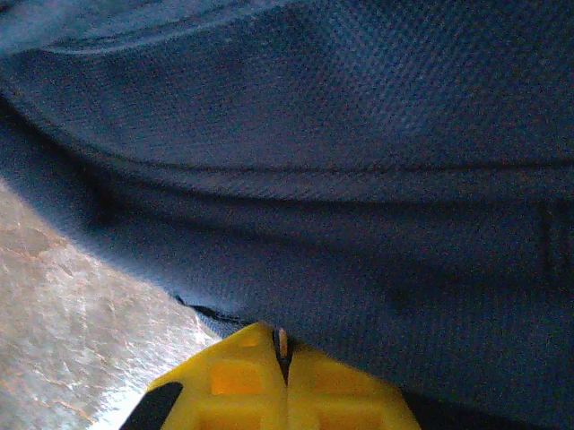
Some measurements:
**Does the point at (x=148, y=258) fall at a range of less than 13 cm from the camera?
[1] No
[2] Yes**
[2] Yes

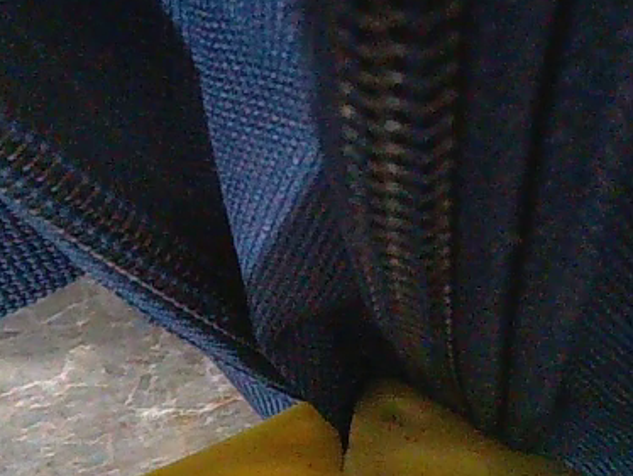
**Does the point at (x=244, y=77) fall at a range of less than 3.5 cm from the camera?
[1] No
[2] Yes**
[1] No

